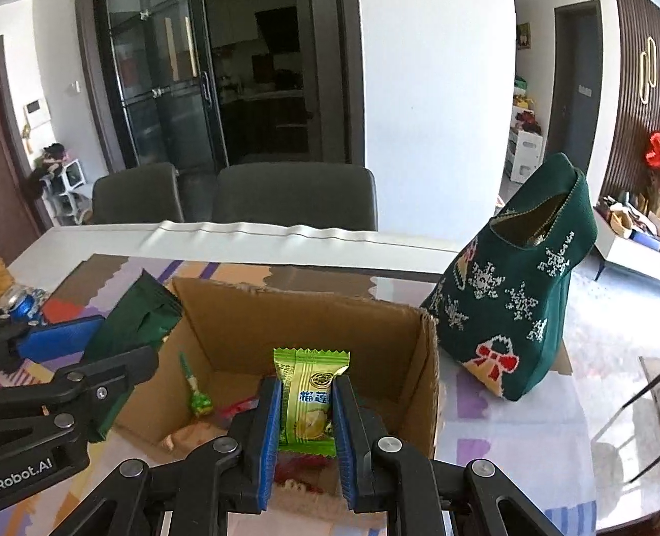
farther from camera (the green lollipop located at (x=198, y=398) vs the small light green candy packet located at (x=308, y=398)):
green lollipop
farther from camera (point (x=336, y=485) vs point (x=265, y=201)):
point (x=265, y=201)
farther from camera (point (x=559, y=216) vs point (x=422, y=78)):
point (x=422, y=78)
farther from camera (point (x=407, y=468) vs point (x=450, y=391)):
point (x=450, y=391)
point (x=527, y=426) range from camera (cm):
27
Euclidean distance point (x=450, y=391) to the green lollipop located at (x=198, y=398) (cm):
27
